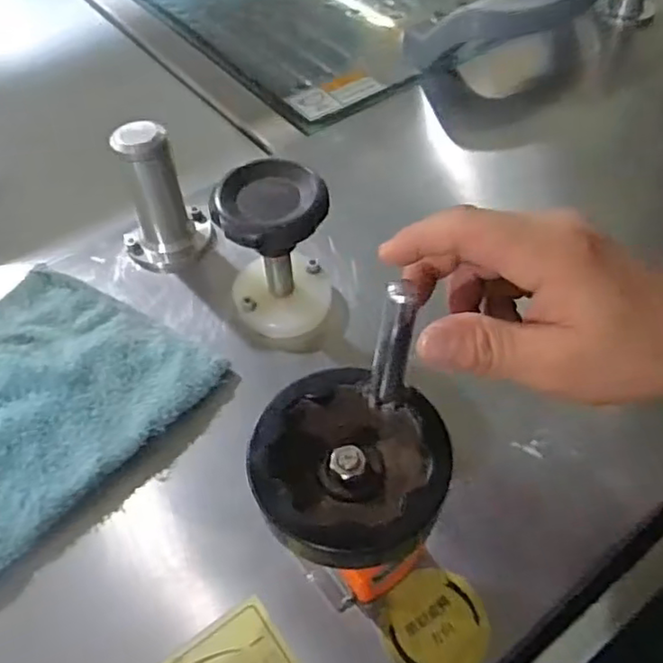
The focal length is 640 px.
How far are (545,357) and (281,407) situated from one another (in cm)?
12.9

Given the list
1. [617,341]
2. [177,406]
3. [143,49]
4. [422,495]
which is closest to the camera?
[617,341]

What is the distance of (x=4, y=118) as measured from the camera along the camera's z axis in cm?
73.1

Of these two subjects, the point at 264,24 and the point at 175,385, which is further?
the point at 264,24

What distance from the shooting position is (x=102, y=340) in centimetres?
44.3

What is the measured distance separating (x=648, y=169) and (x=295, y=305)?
1.928 ft

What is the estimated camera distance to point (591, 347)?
0.869 ft

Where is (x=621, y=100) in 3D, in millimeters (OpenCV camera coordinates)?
(365, -291, 802)

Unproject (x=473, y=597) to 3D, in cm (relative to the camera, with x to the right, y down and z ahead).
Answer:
(8.0, 15.0, 35.7)

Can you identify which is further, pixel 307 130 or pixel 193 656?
pixel 307 130

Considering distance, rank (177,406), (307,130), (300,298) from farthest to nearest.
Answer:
(307,130), (300,298), (177,406)

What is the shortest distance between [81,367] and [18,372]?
40 mm

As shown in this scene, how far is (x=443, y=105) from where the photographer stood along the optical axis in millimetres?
781

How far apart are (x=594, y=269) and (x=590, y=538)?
0.689 ft

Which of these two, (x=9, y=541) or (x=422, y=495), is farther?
(x=9, y=541)

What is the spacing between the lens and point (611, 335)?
0.263m

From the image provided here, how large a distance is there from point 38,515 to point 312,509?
0.581 ft

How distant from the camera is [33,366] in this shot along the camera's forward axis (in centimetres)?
42.4

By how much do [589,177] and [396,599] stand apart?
69.2 cm

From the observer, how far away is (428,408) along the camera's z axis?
1.044 feet

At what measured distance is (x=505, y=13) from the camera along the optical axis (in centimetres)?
65.2

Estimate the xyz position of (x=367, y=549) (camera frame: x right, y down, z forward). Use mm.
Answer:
(16, 97, 282)

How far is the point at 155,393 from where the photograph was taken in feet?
1.397
